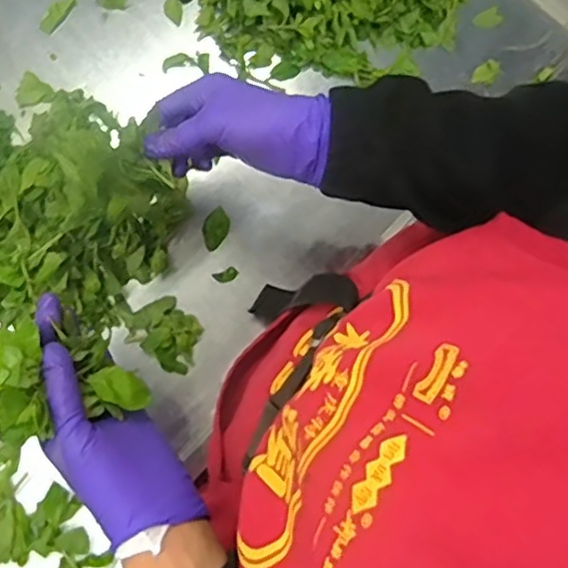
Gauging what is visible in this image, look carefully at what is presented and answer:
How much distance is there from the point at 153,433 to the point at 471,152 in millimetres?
273

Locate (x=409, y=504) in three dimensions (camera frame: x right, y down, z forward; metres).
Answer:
(0.043, 0.079, 0.258)

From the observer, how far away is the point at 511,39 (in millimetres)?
651

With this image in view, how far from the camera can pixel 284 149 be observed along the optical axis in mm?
432

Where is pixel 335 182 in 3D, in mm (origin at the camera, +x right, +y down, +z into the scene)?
(34, -72, 446)

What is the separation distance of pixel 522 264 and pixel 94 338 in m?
0.276

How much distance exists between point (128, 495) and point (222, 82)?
0.289m

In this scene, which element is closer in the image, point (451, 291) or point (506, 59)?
point (451, 291)

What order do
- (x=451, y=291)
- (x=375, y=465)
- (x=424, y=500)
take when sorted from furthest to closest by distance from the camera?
(x=451, y=291) → (x=375, y=465) → (x=424, y=500)

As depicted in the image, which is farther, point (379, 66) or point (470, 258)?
point (379, 66)

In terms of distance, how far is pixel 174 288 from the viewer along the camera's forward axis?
1.931ft

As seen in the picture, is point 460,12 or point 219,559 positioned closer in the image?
point 219,559

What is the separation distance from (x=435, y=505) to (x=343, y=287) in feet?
0.783

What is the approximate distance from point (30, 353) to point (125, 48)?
340 mm

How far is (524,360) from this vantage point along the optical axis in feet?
0.842

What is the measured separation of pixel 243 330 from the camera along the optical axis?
59.5 cm

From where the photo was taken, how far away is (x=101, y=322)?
0.565m

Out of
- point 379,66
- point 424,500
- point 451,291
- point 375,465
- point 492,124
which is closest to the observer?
point 424,500

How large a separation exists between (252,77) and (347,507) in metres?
0.445

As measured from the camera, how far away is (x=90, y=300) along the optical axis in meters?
0.561

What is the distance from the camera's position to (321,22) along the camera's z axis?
0.602m

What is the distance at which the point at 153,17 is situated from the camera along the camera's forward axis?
1.981 ft

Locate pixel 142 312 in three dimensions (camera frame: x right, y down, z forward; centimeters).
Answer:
(-13.1, 2.5, 57.5)
